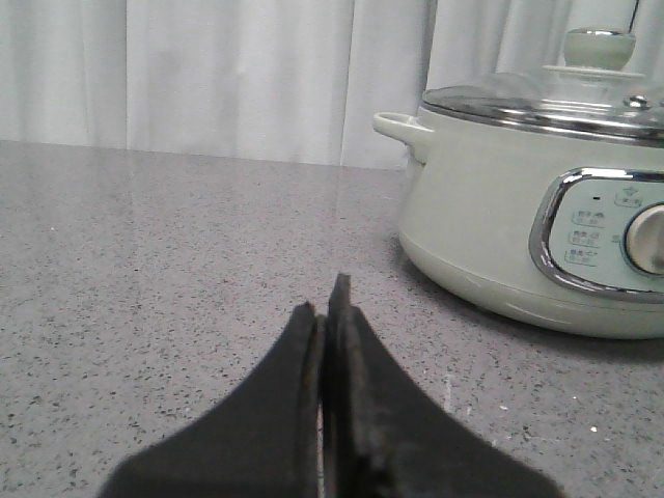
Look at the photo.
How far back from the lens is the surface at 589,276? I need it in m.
~0.291 meters
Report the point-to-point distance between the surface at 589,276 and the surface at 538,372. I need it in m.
~0.062 meters
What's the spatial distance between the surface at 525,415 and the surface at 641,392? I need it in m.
~0.079 meters
